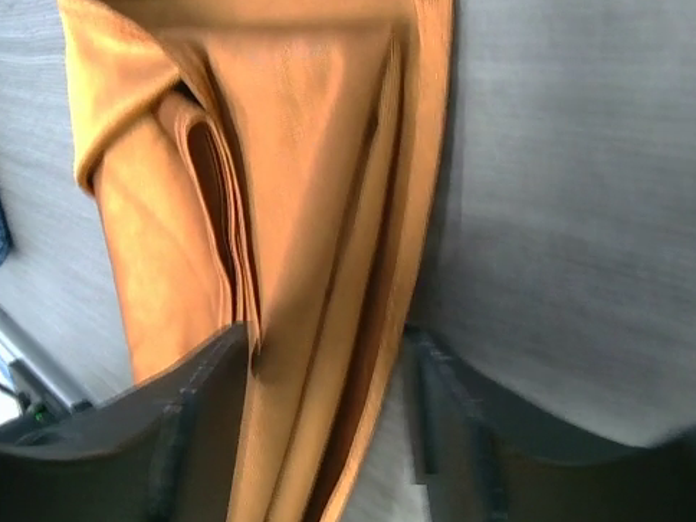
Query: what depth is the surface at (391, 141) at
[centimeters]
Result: 13.3
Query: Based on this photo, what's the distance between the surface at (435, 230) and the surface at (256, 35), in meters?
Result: 0.071
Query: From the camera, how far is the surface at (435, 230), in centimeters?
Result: 14.0
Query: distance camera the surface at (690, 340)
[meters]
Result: 0.106
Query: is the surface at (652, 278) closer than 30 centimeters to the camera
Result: yes
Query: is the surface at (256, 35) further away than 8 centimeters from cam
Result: yes
